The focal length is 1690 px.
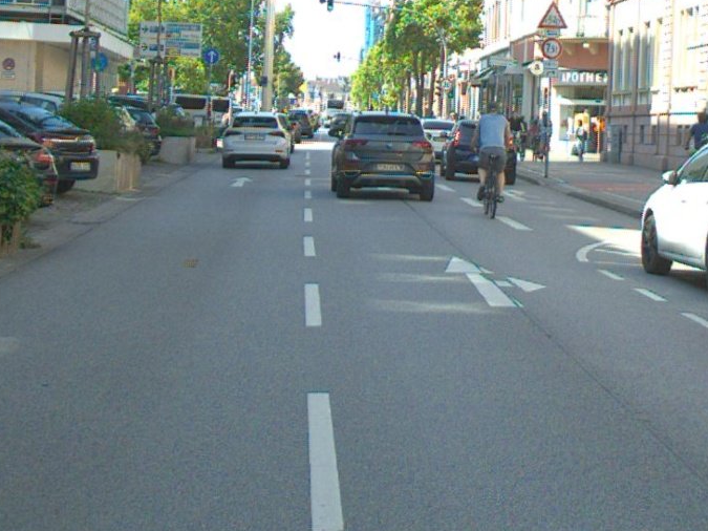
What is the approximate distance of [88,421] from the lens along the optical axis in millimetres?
8613

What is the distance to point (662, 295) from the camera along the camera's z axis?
1543cm

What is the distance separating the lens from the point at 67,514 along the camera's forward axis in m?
6.69

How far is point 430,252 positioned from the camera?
19.1 meters

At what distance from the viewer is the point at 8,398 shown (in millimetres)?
9300

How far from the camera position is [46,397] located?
9.25 meters

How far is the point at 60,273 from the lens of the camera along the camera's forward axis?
54.1 feet

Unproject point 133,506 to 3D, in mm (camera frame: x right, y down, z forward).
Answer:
(-862, 900, 6855)

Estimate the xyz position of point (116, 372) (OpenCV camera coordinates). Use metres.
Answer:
(-1.41, 0.59, 10.27)

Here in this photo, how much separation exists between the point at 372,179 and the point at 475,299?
633 inches

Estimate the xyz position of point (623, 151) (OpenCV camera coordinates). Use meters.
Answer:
(9.63, -3.84, 59.98)

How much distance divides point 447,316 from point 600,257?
23.3 ft

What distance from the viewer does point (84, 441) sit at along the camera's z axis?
26.5 ft

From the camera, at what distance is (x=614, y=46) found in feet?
206

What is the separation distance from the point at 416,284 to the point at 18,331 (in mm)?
4415
